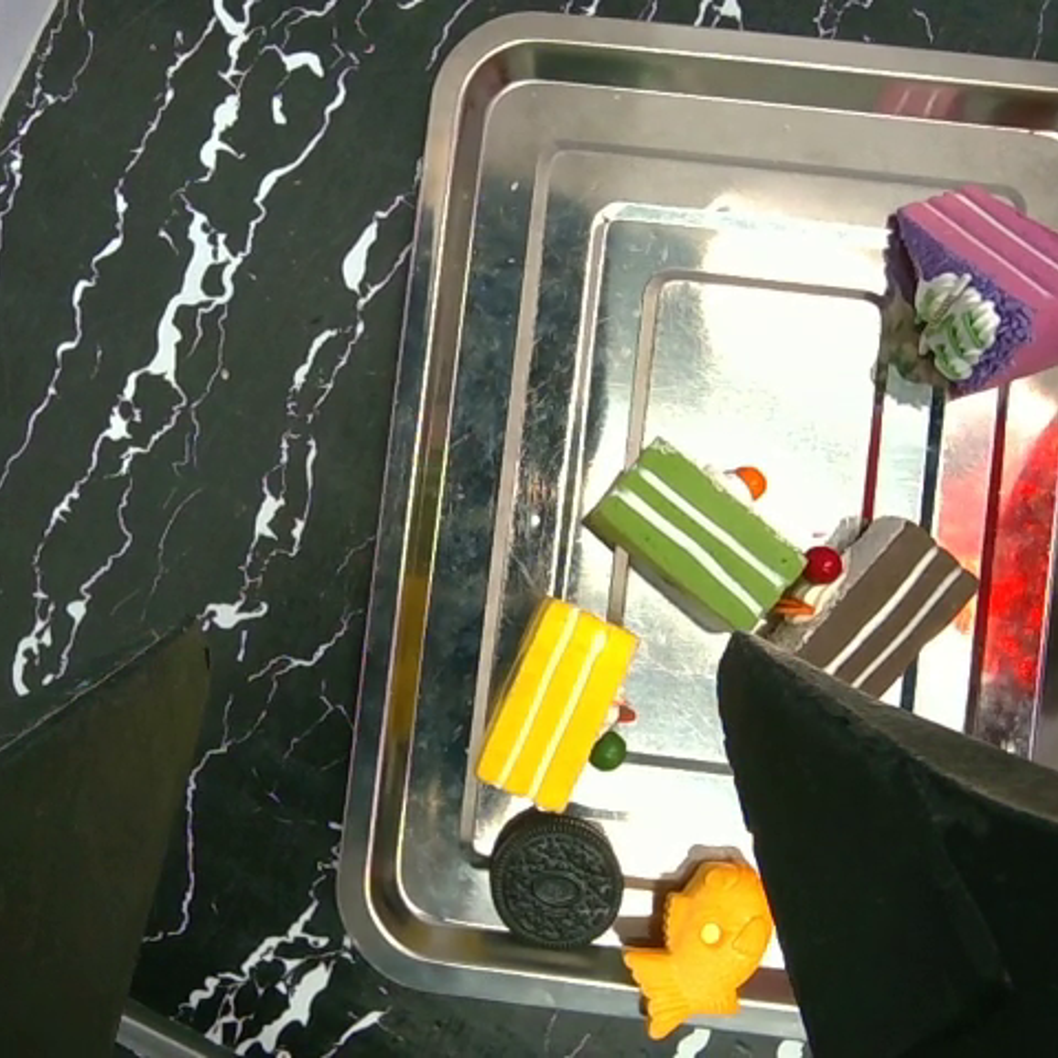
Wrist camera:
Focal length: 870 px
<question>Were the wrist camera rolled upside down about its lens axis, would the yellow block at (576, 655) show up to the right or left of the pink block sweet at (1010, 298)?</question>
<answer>right</answer>
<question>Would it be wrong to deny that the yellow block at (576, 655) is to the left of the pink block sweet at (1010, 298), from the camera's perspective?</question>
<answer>yes</answer>
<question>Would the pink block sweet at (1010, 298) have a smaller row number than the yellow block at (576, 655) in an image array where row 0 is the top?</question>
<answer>yes</answer>
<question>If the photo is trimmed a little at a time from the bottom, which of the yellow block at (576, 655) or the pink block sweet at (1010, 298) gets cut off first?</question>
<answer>the yellow block</answer>
